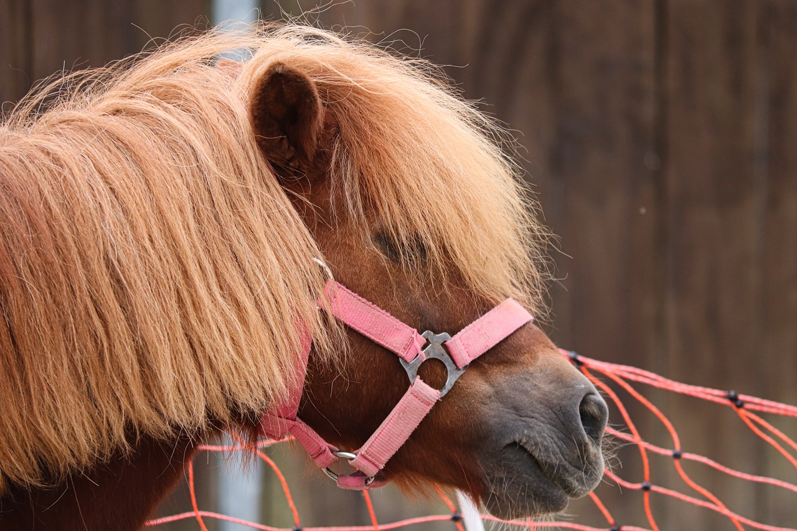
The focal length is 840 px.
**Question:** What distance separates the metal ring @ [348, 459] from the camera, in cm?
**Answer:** 63 centimetres

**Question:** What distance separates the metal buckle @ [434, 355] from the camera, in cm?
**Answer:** 60 centimetres

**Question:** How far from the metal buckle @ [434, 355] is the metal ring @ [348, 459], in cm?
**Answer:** 10 centimetres

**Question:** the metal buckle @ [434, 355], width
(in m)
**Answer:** 0.04 metres

